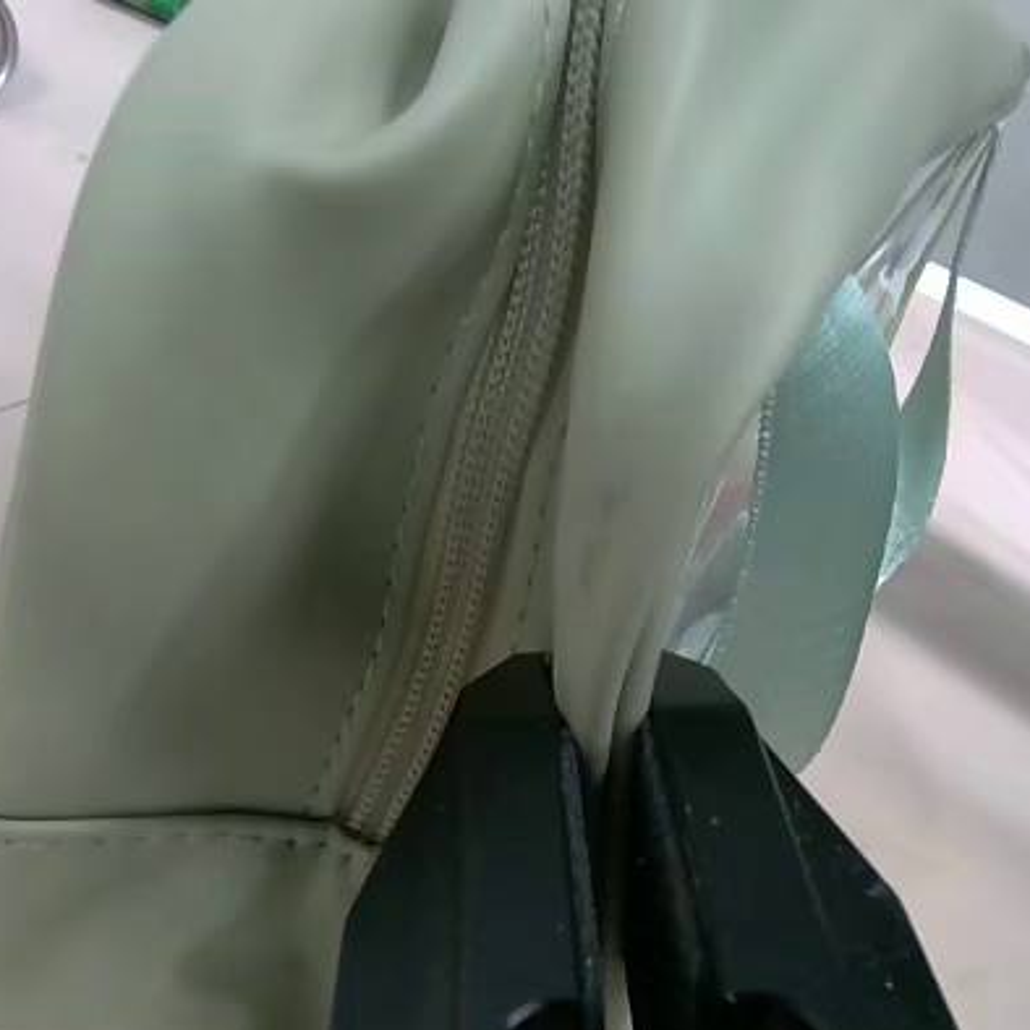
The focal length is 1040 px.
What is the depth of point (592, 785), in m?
0.079
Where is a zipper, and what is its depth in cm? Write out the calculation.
Pixel: (513, 385)
Edges: (377, 837), (598, 82)
Size in the image = √((598 - 377)² + (837 - 82)²) = 787 px
True size ≈ 7.1 cm
Depth = focal length × true size / size in the image = 1040 × 7.1 / 787 = 9.4 cm
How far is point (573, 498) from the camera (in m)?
0.082
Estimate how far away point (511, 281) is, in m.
0.087
